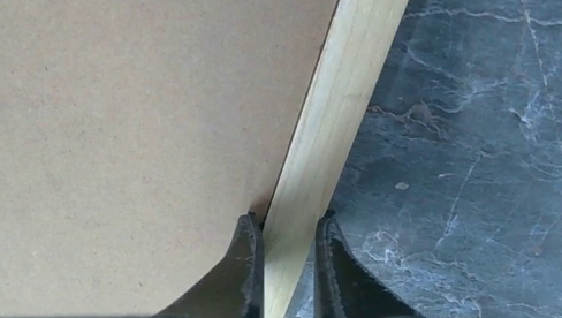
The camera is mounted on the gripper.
### i need the depth for the spot at pixel (154, 225)
Give it in cm.
16 centimeters.

### How far do you reckon the spot at pixel (412, 89) is from the spot at pixel (90, 1) in cm?
9 centimeters.

### What is the distance between the camera and the spot at pixel (222, 249) in cm?
16 centimeters.

### Measure the spot at pixel (530, 204) to the spot at pixel (222, 249), straight line. Give it in cm.
9 centimeters.

### Straight-line distance, the spot at pixel (154, 225) to the spot at pixel (495, 263) in cm?
11 centimeters.

